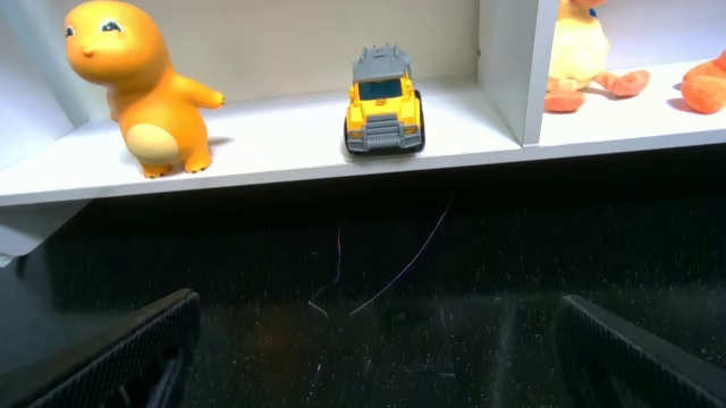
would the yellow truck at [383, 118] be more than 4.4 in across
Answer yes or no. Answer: no
